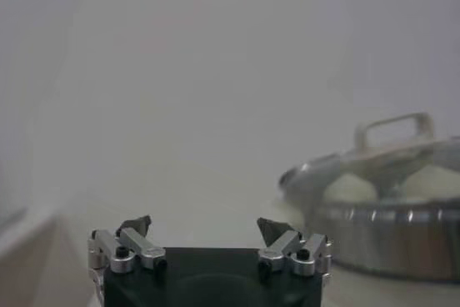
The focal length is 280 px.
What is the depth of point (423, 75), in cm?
62.4
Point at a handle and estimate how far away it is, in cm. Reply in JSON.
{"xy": [423, 133], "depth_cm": 64.0}
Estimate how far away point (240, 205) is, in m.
0.663
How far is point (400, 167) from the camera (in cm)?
44.3
